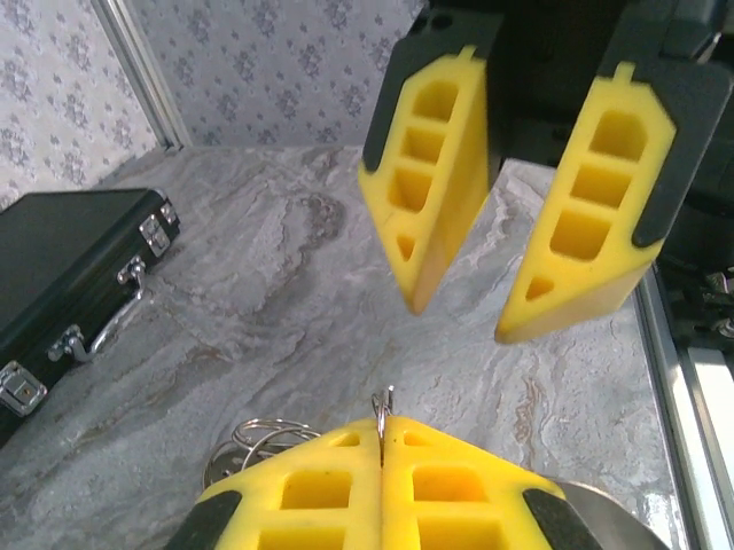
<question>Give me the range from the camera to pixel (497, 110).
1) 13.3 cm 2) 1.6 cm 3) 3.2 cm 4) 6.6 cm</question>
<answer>1) 13.3 cm</answer>
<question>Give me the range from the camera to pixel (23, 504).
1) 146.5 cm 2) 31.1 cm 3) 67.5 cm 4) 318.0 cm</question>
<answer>2) 31.1 cm</answer>
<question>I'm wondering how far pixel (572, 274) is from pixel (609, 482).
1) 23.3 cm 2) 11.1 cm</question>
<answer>1) 23.3 cm</answer>
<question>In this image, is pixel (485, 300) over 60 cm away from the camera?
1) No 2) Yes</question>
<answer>1) No</answer>
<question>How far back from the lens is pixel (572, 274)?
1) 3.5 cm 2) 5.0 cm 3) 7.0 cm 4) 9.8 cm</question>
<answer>4) 9.8 cm</answer>
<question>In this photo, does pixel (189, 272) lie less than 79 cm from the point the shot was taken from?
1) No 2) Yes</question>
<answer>2) Yes</answer>
